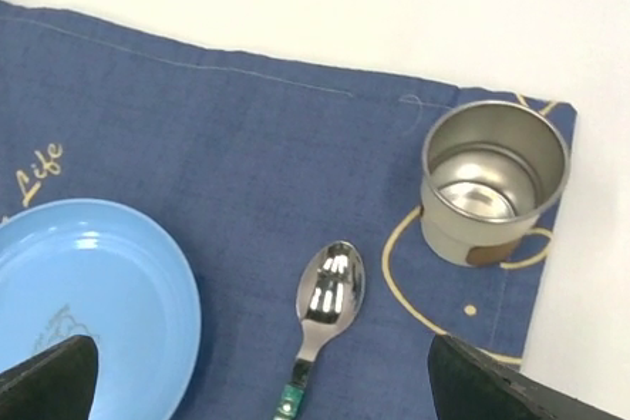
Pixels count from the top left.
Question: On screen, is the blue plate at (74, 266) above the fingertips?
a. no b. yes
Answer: b. yes

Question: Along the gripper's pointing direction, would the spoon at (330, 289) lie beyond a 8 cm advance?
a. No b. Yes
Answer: b. Yes

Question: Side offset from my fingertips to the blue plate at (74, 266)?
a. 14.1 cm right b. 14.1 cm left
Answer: b. 14.1 cm left

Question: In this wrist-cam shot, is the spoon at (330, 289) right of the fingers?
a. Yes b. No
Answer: a. Yes

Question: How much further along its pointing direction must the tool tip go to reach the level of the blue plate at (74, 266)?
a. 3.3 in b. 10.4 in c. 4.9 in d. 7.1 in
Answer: d. 7.1 in

